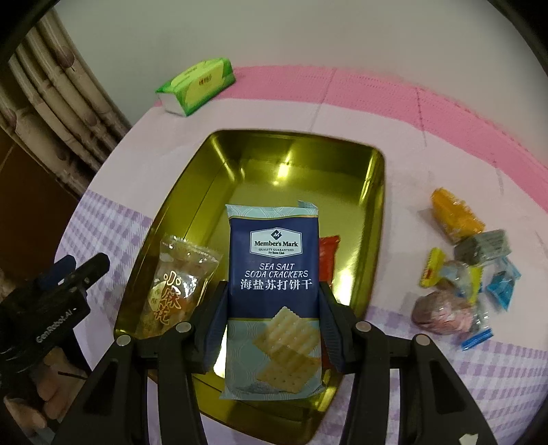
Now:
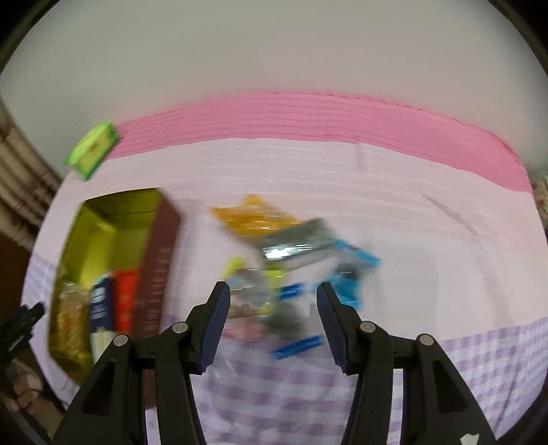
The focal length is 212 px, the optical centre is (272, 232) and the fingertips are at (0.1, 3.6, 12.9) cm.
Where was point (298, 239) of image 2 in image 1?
[497, 244]
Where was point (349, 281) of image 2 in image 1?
[510, 286]
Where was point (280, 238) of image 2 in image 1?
[487, 240]
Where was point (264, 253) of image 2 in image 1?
[479, 250]
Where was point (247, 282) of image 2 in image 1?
[461, 275]
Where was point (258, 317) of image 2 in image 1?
[460, 309]
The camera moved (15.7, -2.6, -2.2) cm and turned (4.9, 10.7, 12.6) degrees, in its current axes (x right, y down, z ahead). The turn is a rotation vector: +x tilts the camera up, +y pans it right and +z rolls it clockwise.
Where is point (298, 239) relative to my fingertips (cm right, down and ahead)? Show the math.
Same point in image 1: (497, 244)
Lens distortion: too large to triangulate
Estimated depth ~ 16.6 cm
Right of the camera = (x - centre x) * depth / focal length = (298 - 272) * 16.6 / 212 = 2.0 cm
Down from the camera = (y - centre y) * depth / focal length = (239 - 232) * 16.6 / 212 = 0.5 cm
From the fingertips = (right, down, depth) - fingertips = (2.0, 0.5, 16.6) - (0.1, 3.6, 12.9) = (1.9, -3.1, 3.7) cm
If I closed now, would that point be between the fingertips? no
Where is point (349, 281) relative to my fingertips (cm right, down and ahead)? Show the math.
Same point in image 1: (510, 286)
Lens distortion: too large to triangulate
Estimated depth ~ 16.0 cm
Right of the camera ~ 6.3 cm
Down from the camera ~ 3.9 cm
From the fingertips = (right, down, depth) - fingertips = (6.3, 3.9, 16.0) - (0.1, 3.6, 12.9) = (6.2, 0.3, 3.1) cm
If I closed now, would that point be between the fingertips? no
